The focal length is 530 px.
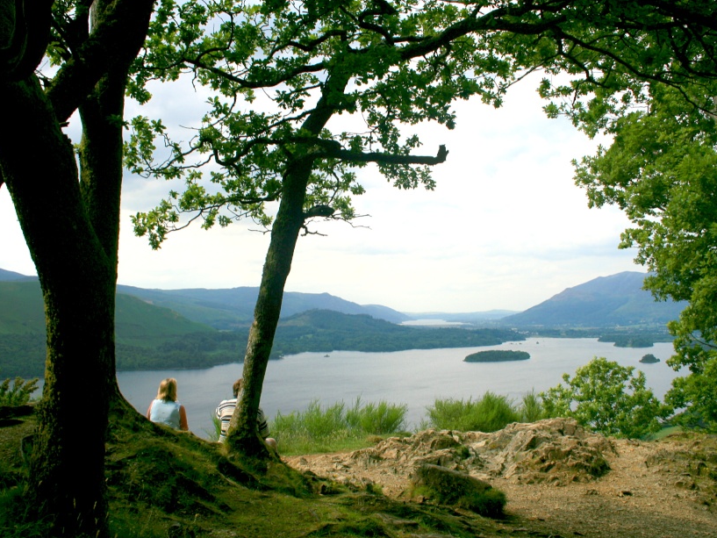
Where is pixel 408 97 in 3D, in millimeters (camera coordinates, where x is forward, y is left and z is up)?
(4590, -436, 1484)

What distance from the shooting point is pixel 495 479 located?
7259 mm

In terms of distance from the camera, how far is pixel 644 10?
4316 mm

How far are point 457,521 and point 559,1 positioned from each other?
483 centimetres

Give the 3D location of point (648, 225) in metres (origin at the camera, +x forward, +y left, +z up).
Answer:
(10.28, -5.72, 0.87)

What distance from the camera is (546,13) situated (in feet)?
19.4

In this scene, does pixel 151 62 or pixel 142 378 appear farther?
pixel 142 378

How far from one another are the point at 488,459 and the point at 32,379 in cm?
654

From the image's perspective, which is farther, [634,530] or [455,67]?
[455,67]

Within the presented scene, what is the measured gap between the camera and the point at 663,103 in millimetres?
10385

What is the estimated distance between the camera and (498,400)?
1212 cm

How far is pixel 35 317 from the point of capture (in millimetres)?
18145

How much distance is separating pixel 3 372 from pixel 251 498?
6.78m

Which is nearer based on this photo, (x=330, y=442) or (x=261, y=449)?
(x=261, y=449)

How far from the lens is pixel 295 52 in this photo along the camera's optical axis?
19.9ft

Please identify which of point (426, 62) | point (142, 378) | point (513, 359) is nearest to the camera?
point (426, 62)

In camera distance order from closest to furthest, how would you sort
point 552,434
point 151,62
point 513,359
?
point 151,62
point 552,434
point 513,359

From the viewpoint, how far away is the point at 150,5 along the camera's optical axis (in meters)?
3.50

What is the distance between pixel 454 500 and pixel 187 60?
5504 mm

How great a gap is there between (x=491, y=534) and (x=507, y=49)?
5.49 metres

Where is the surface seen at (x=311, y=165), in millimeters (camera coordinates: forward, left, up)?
(6094, 539, 1184)

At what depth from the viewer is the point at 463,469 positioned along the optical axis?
25.0 feet

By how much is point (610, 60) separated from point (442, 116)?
2641mm
